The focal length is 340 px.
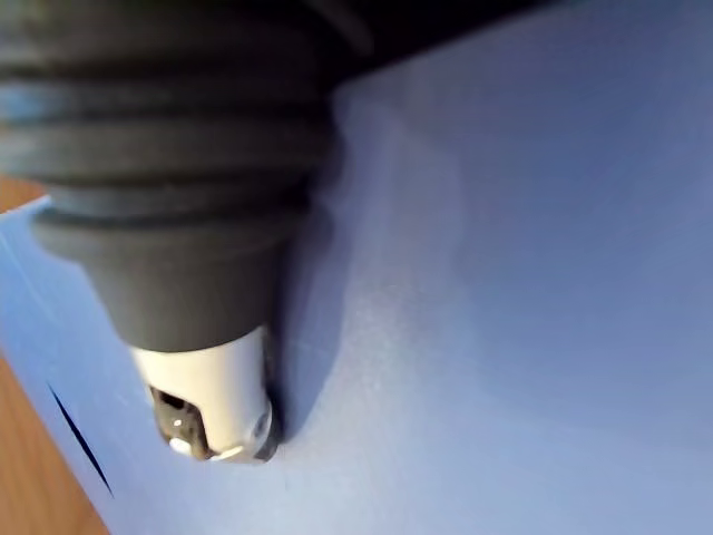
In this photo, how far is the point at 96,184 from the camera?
0.07m

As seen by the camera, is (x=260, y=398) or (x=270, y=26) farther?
(x=260, y=398)

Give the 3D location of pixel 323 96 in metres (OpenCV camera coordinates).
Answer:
(-0.005, -0.042, 0.077)

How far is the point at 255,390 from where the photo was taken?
10.7 cm

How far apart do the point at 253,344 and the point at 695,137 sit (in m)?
0.12

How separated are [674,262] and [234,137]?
100mm

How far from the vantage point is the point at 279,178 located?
72 mm

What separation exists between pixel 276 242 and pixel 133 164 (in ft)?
0.10

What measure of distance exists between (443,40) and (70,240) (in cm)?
9.8

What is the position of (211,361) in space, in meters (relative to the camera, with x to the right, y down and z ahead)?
(-0.037, 0.022, 0.092)

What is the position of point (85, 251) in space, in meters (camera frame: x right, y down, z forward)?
(-0.057, -0.007, 0.072)

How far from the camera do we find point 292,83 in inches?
2.40

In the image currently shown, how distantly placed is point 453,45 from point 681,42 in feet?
0.15

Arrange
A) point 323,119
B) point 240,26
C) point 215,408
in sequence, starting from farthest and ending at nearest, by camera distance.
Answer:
point 215,408 → point 323,119 → point 240,26

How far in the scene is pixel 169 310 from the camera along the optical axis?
0.267ft

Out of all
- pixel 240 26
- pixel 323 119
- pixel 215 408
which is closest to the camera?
pixel 240 26

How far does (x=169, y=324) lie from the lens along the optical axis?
0.08 metres

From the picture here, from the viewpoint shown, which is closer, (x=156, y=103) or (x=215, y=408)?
(x=156, y=103)

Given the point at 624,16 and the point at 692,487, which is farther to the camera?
the point at 692,487

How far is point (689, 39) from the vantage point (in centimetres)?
6.5

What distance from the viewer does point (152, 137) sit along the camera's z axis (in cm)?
5.9

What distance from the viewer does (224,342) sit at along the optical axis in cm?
9.0
